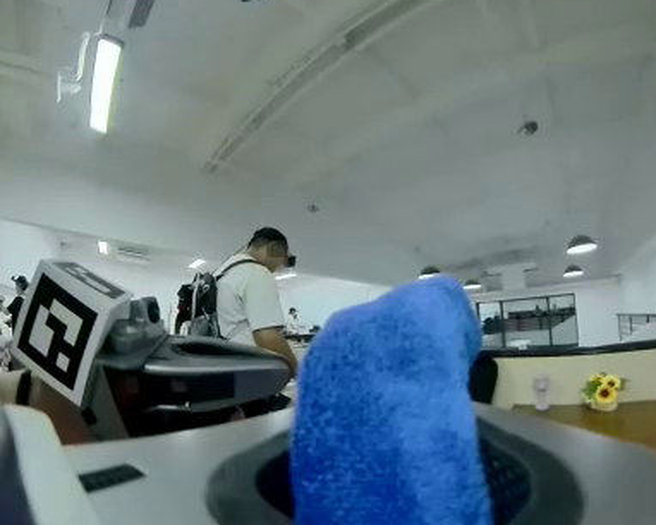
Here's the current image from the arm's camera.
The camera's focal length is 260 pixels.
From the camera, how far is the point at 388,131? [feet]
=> 10 feet from the camera.
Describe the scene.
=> A fuzzy blue cloth stands up in the foreground of a large indoor space with a white ceiling and hanging lamps. Behind it, a person in a white shirt and dark cap wears a backpack, and a cube with a black-and-white marker is on the left. Yellow flowers sit on a wooden surface on the right.
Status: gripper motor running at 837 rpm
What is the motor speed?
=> The gripper motor is running at 837 rpm.
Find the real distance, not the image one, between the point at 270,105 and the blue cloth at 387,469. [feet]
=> roughly 10 feet
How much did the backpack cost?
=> The photo doesn't show what the backpack cost, so I can't tell.
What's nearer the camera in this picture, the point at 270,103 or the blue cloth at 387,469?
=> The blue cloth at 387,469.
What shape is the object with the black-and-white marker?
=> It is shaped like a cube.
